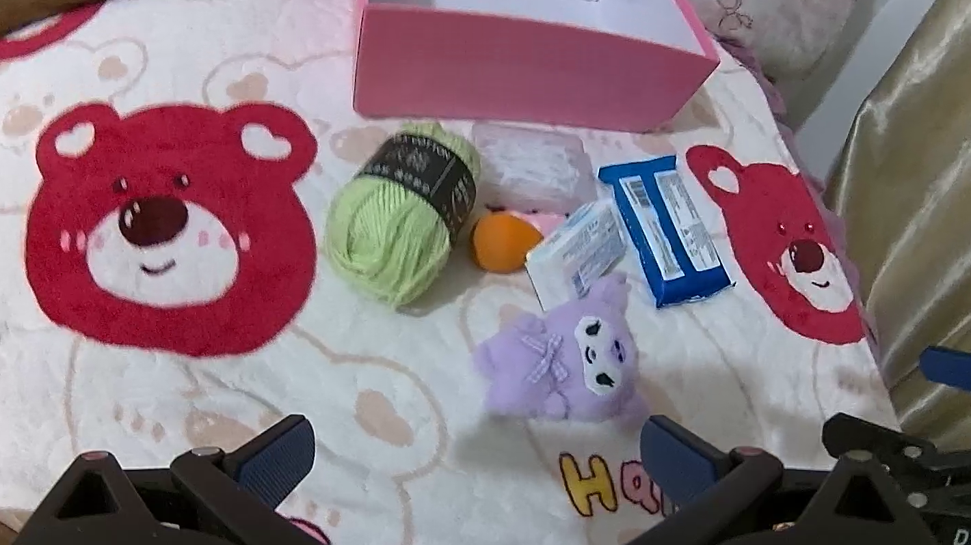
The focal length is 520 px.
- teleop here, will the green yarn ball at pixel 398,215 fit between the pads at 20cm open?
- yep
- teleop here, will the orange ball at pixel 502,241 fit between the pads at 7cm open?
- yep
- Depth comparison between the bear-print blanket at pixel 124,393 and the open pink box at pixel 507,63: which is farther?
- The open pink box.
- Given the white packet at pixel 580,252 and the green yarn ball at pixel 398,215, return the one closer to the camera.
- The green yarn ball sits closer.
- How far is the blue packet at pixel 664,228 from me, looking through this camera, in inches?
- The camera is 15.9in from the blue packet at pixel 664,228.
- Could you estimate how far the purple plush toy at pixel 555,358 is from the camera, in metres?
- The camera is 0.315m from the purple plush toy at pixel 555,358.
